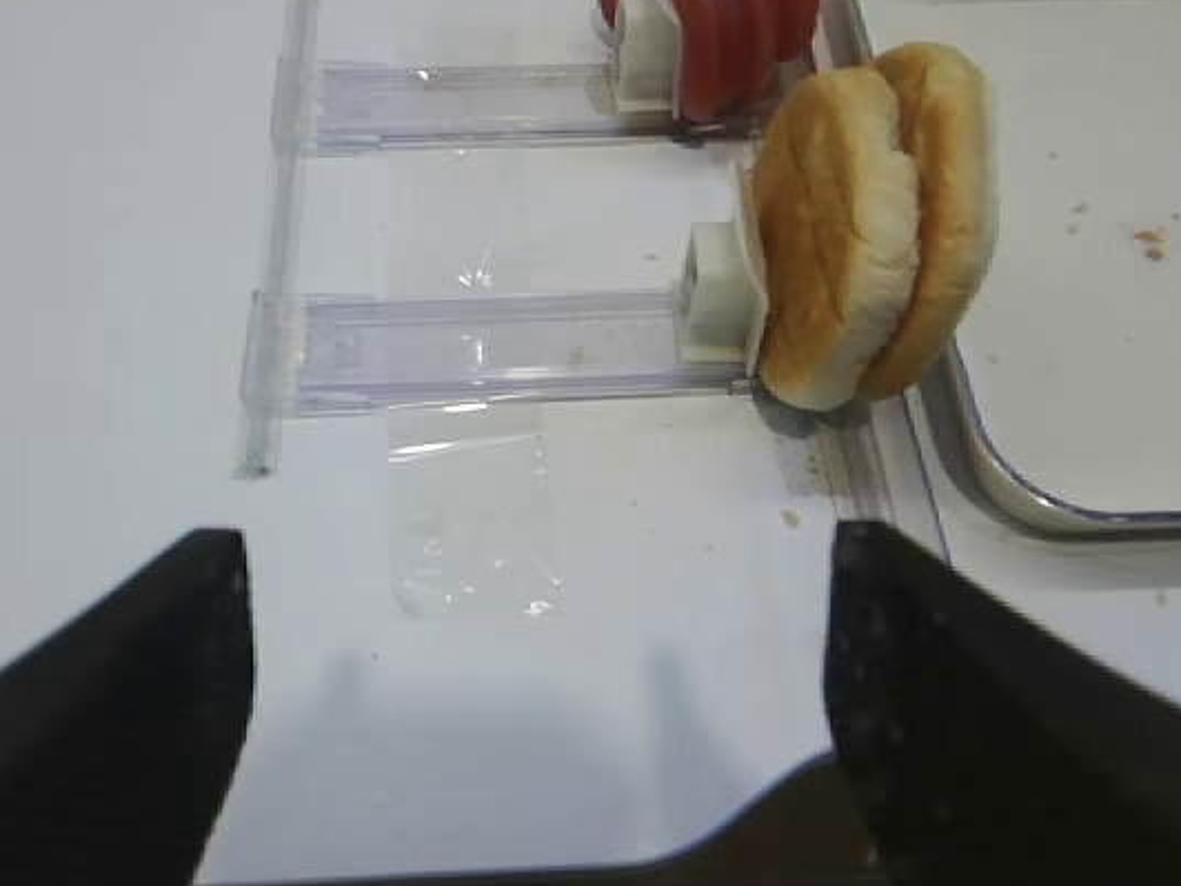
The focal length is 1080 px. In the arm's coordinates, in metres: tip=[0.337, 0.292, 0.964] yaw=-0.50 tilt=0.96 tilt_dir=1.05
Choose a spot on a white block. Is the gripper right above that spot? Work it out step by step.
White block: pixel (713, 289)
Where the gripper would land: (513, 845)
Error right in the image ≈ 0.053 m
Error up in the image ≈ 0.133 m
Image right, in the arm's axes = (cos(yaw), sin(yaw)) = (cos(-0.50), sin(-0.50)) = (0.878, -0.479)
Image up, in the arm's axes = (-sin(yaw), cos(yaw)) = (0.479, 0.878)
Move = error right × image right + error up × image up = 0.053 × (0.878, -0.479) + 0.133 × (0.479, 0.878) = (0.110, 0.091) m
Target = tip + move = (0.337, 0.292) + (0.110, 0.091) = (0.447, 0.383) m
Length of the move = √(0.110² + 0.091²) = 0.143 m
Lined up (within 0.02 m)? 0.143 ≥ 0.02, so no
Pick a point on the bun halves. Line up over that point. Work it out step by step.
Bun halves: pixel (864, 223)
Where the gripper would land: (513, 845)
Error right in the image ≈ 0.078 m
Error up in the image ≈ 0.118 m
Image right, in the arm's axes = (cos(yaw), sin(yaw)) = (cos(-0.50), sin(-0.50)) = (0.878, -0.479)
Image up, in the arm's axes = (-sin(yaw), cos(yaw)) = (0.479, 0.878)
Move = error right × image right + error up × image up = 0.078 × (0.878, -0.479) + 0.118 × (0.479, 0.878) = (0.125, 0.066) m
Target = tip + move = (0.337, 0.292) + (0.125, 0.066) = (0.462, 0.358) m
Length of the move = √(0.125² + 0.066²) = 0.141 m
Lined up to begin with (within 0.02 m)? 0.141 ≥ 0.02, so no
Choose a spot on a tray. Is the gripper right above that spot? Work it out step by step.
Tray: pixel (1000, 476)
Where the gripper would land: (513, 845)
Error right in the image ≈ 0.127 m
Error up in the image ≈ 0.088 m
Image right, in the arm's axes = (cos(yaw), sin(yaw)) = (cos(-0.50), sin(-0.50)) = (0.878, -0.479)
Image up, in the arm's axes = (-sin(yaw), cos(yaw)) = (0.479, 0.878)
Move = error right × image right + error up × image up = 0.127 × (0.878, -0.479) + 0.088 × (0.479, 0.878) = (0.154, 0.016) m
Target = tip + move = (0.337, 0.292) + (0.154, 0.016) = (0.491, 0.308) m
Length of the move = √(0.154² + 0.016²) = 0.155 m
Lined up (within 0.02 m)? 0.155 ≥ 0.02, so no
